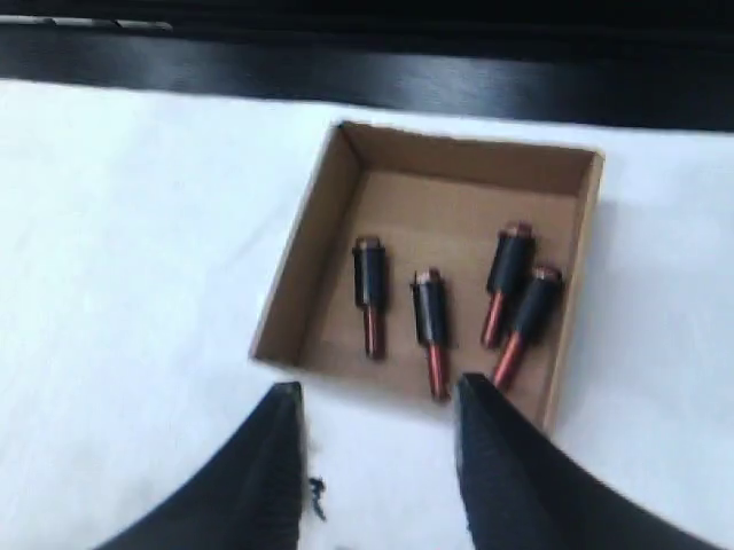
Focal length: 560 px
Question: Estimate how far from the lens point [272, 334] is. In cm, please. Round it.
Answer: Looks like 32 cm.

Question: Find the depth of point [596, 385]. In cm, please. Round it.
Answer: About 30 cm from the camera.

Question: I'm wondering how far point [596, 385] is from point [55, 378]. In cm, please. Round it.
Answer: Somewhere around 32 cm.

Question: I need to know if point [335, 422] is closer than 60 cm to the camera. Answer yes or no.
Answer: Yes.

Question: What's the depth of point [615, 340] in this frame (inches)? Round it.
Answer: Roughly 12 in.

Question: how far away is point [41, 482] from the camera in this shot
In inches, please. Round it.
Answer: Close to 13 in.

